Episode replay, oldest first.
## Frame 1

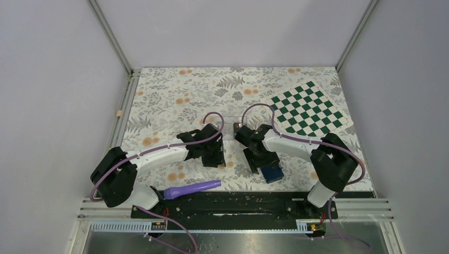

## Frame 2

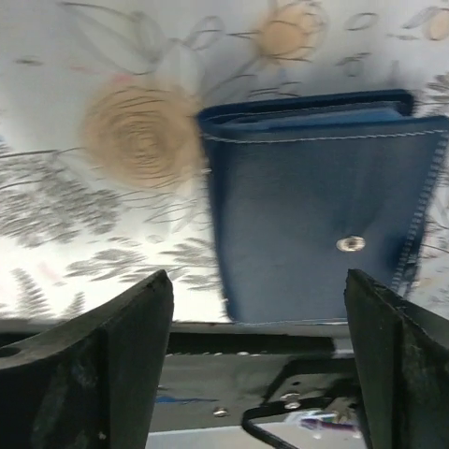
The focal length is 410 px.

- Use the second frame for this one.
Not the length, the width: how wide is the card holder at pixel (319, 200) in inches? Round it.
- ~3 in
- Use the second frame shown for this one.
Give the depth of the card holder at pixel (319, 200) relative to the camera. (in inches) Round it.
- ~5 in
